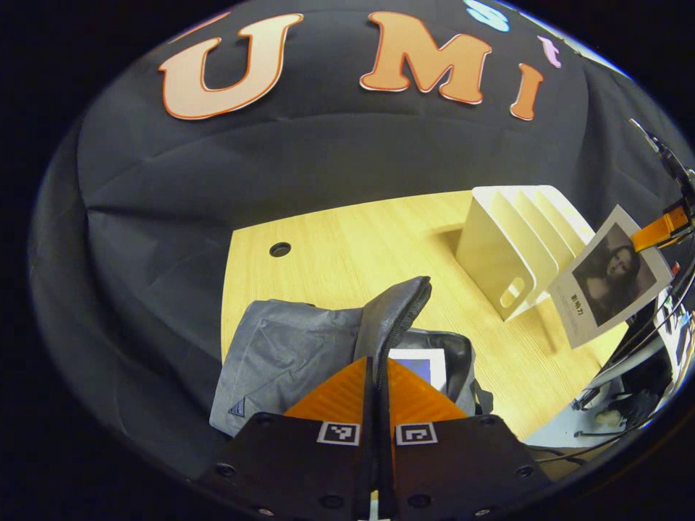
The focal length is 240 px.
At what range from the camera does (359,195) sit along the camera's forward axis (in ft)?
2.248

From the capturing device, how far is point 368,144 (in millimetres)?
547

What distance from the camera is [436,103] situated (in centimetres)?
46.2

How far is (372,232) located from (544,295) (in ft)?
1.552

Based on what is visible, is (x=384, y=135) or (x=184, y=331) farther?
(x=184, y=331)

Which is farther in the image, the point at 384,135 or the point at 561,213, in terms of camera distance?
the point at 384,135

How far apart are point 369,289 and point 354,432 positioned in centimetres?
42.3

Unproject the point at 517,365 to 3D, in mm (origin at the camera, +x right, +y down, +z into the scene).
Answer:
(315, 226, 305)

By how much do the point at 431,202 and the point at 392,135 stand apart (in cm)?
30.5

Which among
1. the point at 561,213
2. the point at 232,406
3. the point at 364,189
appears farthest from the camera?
the point at 364,189

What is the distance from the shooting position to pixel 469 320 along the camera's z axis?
0.401 m

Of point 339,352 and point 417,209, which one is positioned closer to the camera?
point 339,352

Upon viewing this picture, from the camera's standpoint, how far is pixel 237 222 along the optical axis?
2.050 feet

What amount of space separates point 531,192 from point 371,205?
48.3 cm

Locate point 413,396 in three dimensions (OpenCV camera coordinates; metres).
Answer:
(0.029, 0.072, 0.088)

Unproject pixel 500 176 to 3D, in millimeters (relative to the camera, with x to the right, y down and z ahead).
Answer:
(601, -396, 726)

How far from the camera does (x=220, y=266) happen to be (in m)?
0.681

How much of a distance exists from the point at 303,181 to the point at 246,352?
1.615 ft

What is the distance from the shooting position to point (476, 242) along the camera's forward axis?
1.425 ft

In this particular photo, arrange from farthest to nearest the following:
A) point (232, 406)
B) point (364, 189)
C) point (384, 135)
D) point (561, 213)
point (364, 189)
point (384, 135)
point (561, 213)
point (232, 406)

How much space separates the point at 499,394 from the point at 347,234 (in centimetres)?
55.4

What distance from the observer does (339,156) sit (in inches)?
22.00

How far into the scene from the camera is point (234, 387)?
0.926ft
